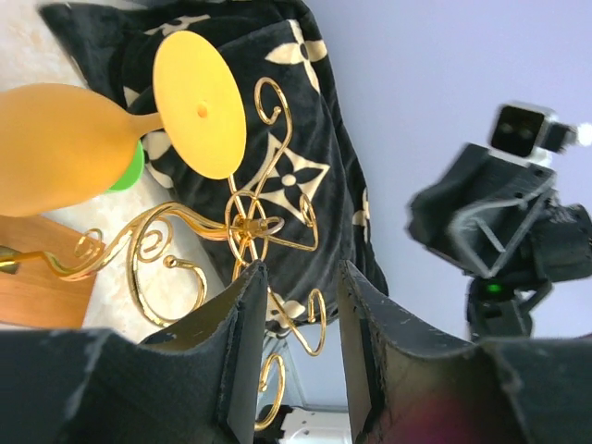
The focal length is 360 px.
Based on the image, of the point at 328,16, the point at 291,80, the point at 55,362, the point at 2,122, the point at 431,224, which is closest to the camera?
the point at 55,362

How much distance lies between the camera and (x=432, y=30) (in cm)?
59.5

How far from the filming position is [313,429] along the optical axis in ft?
1.91

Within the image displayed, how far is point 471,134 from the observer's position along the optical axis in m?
0.63

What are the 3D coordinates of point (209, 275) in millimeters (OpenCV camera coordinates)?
(-178, 103, 705)

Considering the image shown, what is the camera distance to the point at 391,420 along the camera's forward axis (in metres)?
0.06

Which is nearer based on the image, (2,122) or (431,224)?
(2,122)

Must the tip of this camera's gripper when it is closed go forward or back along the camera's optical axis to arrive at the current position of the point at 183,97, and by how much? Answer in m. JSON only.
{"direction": "forward", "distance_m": 0.024}

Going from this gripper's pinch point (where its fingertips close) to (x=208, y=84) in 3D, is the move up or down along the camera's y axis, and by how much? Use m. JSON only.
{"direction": "up", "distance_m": 0.093}

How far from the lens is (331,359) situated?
3.041ft

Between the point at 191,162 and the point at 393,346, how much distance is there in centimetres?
13.7

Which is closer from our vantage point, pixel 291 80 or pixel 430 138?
pixel 291 80

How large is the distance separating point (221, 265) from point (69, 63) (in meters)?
0.39

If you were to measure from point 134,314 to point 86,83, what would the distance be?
343 millimetres

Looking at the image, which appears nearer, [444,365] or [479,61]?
[444,365]

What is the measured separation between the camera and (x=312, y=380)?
970 mm

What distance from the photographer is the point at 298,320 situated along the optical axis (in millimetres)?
701

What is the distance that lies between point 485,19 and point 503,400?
690mm

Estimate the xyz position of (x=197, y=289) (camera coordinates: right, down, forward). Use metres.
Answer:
(-0.192, 0.124, 0.671)

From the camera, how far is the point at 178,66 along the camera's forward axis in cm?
17.3

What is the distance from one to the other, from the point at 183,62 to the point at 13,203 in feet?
0.48

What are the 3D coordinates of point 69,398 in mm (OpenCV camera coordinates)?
(-20, 15, 31)

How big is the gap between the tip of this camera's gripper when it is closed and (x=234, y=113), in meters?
0.11

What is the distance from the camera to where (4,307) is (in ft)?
1.21

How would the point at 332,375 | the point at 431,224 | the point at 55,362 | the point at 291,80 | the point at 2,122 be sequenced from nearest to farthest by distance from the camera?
the point at 55,362, the point at 2,122, the point at 431,224, the point at 291,80, the point at 332,375

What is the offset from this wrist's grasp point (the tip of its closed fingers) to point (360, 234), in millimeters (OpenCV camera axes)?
(112, 3, 539)

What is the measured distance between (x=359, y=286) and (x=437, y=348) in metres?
0.07
